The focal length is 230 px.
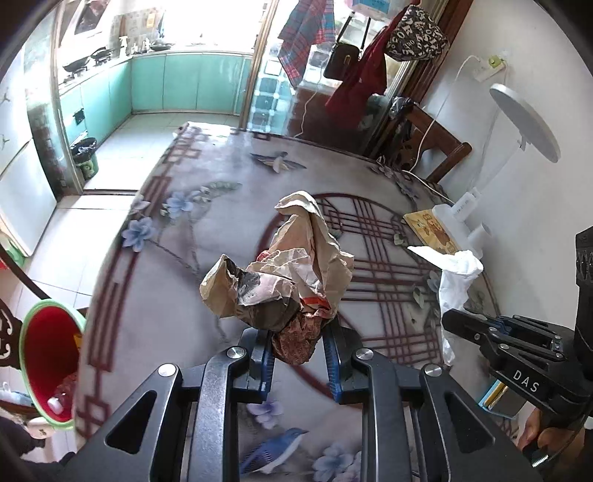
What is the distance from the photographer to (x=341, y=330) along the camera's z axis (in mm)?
97

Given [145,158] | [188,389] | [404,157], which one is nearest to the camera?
[188,389]

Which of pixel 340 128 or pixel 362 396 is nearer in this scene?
pixel 362 396

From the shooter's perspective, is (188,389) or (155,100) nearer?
(188,389)

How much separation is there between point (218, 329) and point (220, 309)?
0.204 meters

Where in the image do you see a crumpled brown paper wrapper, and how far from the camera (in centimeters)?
(282, 271), 9.3 centimeters

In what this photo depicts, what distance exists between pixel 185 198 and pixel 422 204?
62.0 centimetres

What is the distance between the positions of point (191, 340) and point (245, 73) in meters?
2.426

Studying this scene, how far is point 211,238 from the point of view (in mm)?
338

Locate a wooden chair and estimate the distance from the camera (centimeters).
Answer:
[434,145], 72.4 centimeters

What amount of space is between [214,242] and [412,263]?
381 mm

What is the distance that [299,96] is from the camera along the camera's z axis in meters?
0.913

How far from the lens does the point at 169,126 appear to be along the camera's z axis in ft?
5.901

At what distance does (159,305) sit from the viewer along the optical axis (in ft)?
0.840

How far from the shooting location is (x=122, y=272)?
0.260 m

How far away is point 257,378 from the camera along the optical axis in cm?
7.1

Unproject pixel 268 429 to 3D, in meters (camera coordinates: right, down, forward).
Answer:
(-0.033, 0.211, 0.207)

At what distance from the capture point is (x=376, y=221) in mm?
478

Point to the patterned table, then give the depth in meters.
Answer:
(178, 260), 0.301 meters

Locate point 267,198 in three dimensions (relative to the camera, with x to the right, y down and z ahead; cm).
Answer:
(-5.5, -9.8, 42.2)
